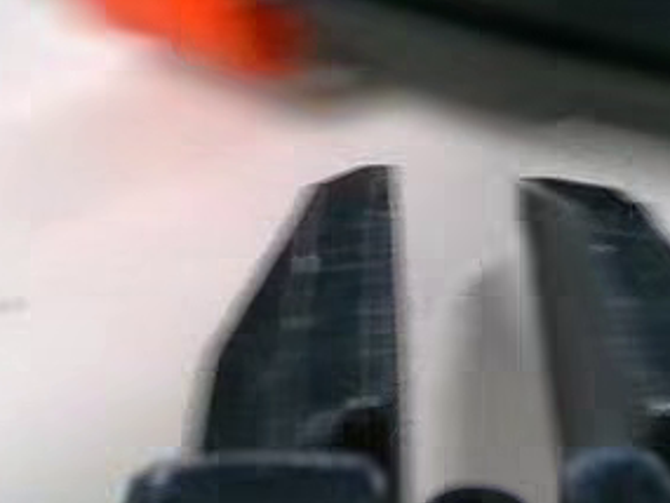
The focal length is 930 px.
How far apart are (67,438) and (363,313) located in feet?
0.218

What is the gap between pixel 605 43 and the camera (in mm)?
105

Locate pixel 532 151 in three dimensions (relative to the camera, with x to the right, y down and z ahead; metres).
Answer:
(0.029, -0.015, 0.133)

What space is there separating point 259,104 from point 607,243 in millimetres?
68

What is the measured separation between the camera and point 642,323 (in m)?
0.075

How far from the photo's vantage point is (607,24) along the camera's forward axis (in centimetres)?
10.2

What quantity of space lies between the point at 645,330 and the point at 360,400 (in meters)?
0.024

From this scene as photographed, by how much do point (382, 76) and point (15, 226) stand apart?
58mm

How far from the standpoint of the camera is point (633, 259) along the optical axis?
87mm

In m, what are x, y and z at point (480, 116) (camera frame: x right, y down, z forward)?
(0.022, -0.020, 0.136)

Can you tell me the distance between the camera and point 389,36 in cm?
12.2

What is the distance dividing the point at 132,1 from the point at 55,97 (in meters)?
0.030

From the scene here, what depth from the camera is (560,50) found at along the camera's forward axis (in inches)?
4.27

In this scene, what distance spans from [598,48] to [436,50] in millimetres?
24

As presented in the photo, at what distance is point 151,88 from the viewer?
14.6cm

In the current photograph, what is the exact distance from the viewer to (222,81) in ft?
0.478

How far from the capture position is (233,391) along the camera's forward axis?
71mm

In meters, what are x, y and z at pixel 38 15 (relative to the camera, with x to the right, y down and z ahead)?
(-0.048, -0.039, 0.153)
